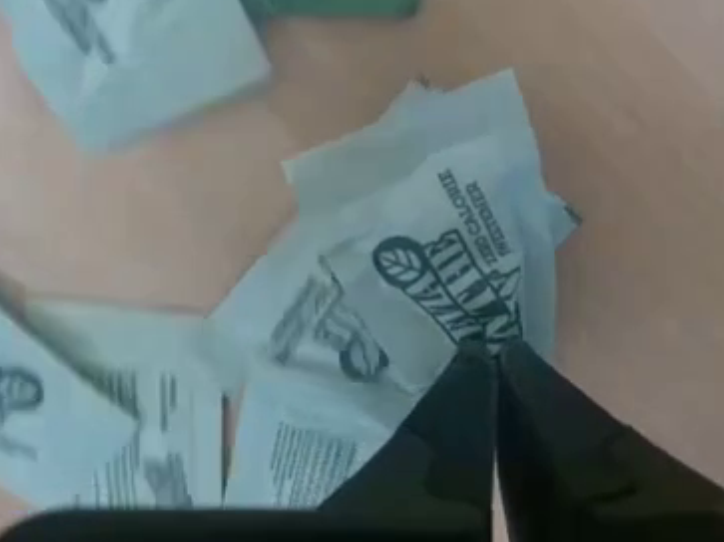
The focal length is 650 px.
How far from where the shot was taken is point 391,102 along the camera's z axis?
94 mm

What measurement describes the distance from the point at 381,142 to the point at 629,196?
3.8 centimetres

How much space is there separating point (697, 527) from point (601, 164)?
0.065 meters

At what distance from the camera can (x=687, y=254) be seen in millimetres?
97

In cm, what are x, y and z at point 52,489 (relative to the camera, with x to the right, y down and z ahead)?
(-5.9, 4.2, 13.2)

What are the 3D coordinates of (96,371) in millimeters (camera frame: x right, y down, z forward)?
(-46, 18, 120)

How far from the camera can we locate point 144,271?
11.0cm

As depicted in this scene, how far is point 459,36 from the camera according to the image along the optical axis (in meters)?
0.089

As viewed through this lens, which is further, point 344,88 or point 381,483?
point 344,88

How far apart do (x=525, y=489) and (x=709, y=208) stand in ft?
0.167

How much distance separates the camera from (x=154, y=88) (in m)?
0.098

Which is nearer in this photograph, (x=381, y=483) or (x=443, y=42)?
(x=381, y=483)

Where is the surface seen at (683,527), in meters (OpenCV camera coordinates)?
(0.021, 0.016, 0.040)

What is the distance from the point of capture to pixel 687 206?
0.094 m

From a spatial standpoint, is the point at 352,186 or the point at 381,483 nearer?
the point at 381,483

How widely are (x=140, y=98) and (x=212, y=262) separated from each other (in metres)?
0.027

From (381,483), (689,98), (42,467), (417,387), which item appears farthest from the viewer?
(42,467)

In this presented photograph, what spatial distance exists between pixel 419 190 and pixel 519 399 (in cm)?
3.4

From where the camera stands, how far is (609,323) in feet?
0.338

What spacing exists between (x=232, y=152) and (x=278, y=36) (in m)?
0.019

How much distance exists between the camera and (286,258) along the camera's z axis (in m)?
0.106

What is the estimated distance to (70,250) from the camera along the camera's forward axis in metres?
0.111

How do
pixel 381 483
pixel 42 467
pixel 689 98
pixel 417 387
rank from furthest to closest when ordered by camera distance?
pixel 42 467 → pixel 417 387 → pixel 689 98 → pixel 381 483
